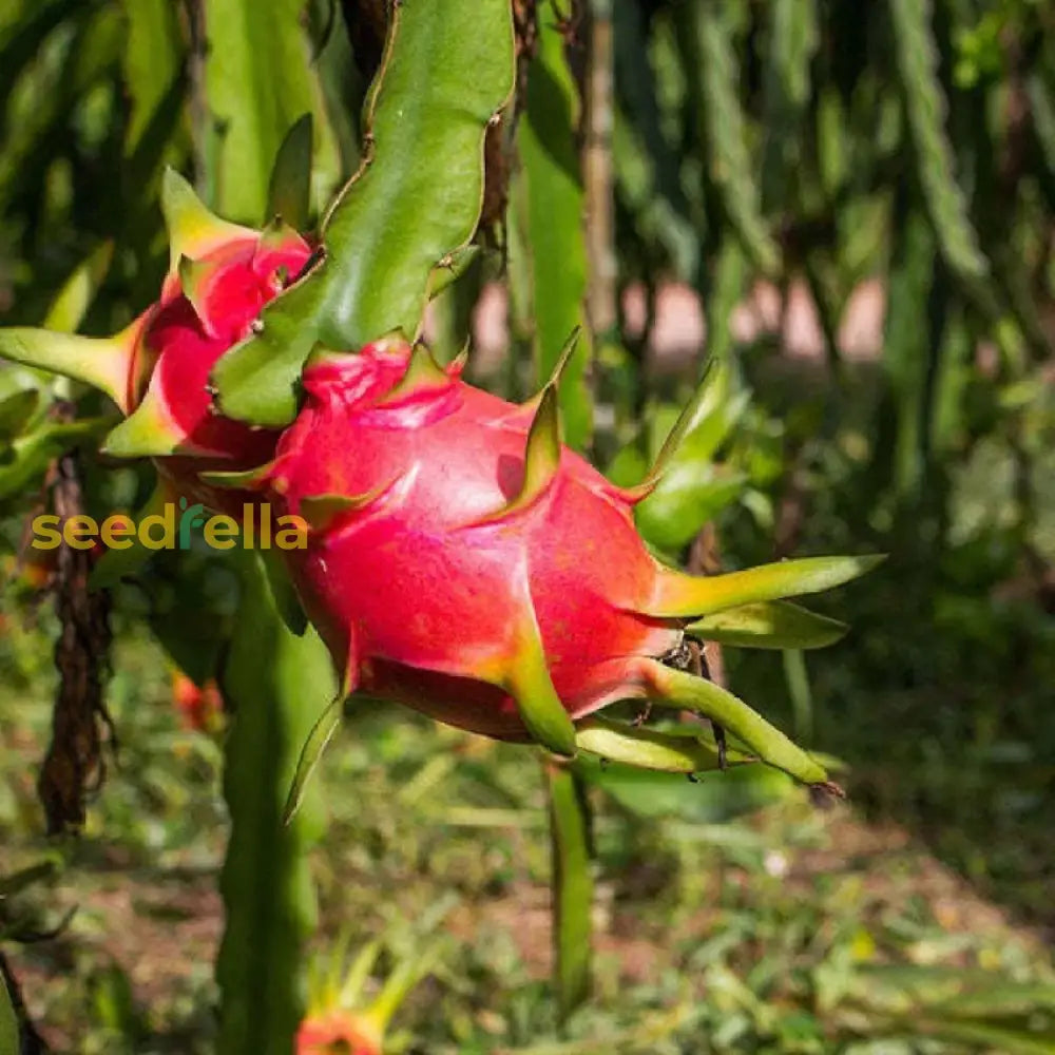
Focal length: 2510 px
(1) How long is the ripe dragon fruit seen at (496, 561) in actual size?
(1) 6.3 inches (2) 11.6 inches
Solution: (1) 6.3 inches
